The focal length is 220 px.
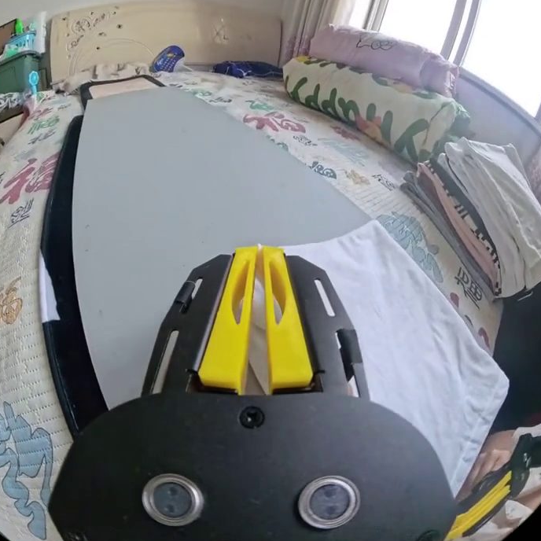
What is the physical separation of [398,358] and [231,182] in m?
0.435

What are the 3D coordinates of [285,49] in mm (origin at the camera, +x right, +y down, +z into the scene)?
(194, -2345, 1613)

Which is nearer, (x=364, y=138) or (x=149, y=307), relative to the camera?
(x=149, y=307)

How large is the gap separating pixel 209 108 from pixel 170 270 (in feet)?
2.654

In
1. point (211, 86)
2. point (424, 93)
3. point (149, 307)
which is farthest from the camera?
point (211, 86)

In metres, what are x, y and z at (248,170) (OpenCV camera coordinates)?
(-0.051, -0.231, 0.476)

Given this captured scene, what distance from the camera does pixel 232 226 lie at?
1.182 ft

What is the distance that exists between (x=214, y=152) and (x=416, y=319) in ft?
1.853

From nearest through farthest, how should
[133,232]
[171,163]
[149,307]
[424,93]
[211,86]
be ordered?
[149,307], [133,232], [171,163], [424,93], [211,86]

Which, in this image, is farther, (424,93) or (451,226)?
(424,93)

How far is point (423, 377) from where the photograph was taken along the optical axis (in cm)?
24.9

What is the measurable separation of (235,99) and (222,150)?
0.678 m

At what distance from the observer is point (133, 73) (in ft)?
3.373

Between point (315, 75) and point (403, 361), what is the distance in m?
1.477

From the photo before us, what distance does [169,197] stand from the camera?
14.51 inches

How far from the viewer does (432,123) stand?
65.8 centimetres

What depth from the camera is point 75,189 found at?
32.9cm

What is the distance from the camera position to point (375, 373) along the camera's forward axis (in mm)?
242

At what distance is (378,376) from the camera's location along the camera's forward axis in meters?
0.241

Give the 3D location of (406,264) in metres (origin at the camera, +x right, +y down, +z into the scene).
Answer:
(0.245, -0.005, 0.358)

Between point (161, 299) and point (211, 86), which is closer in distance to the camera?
point (161, 299)

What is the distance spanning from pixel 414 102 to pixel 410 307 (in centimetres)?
97.7

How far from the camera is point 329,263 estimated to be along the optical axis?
1.045ft
